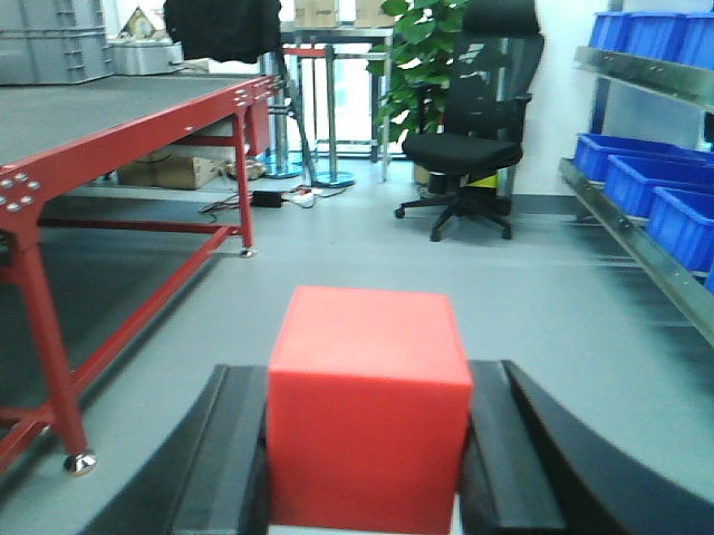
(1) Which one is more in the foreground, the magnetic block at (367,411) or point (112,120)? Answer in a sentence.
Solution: Pretty sure it's the magnetic block at (367,411).
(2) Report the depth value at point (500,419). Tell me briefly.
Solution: Approximately 0.3 feet.
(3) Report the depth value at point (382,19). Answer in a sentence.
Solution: Point (382,19) sits about 11.4 feet away.
